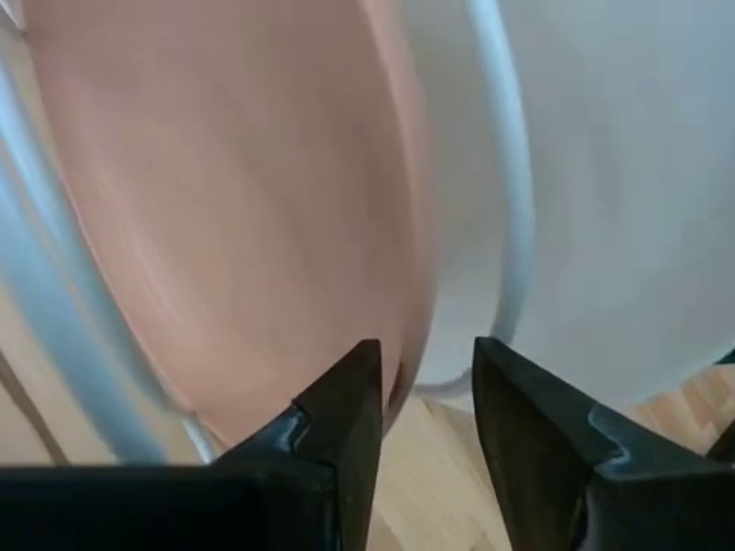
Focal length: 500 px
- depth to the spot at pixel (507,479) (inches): 3.3
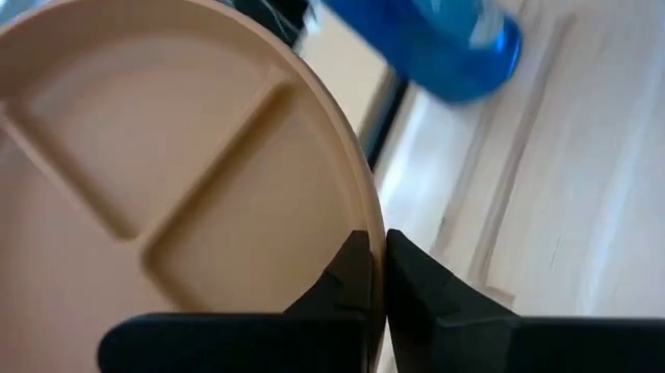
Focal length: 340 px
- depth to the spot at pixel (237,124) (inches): 4.6
